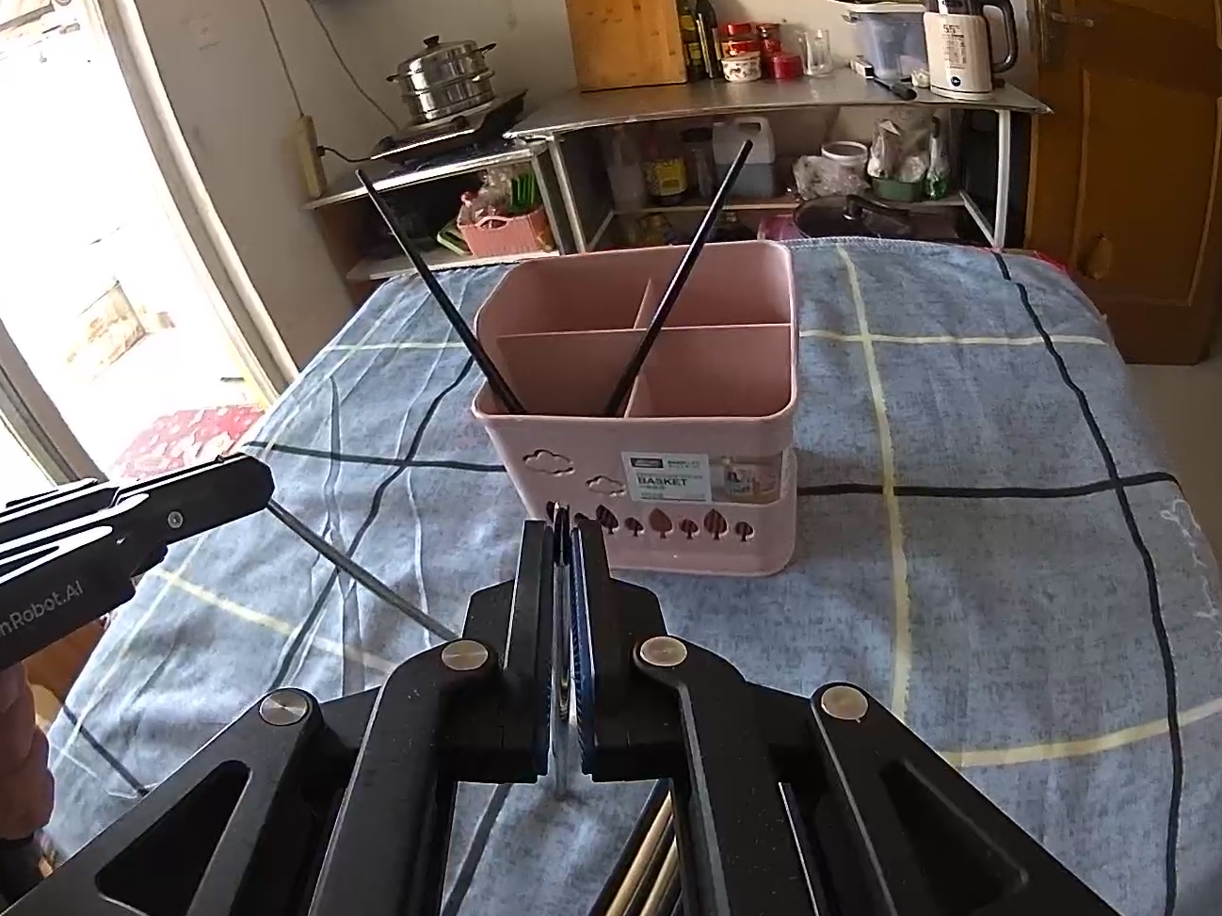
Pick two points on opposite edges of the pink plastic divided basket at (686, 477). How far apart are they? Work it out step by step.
Physical span ≈ 16.9 cm
Edge pixels: (635, 249), (635, 568)
Span in the image = 568 − 249 = 319 px
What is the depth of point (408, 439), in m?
0.445
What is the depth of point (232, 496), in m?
0.158
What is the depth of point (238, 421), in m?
1.966
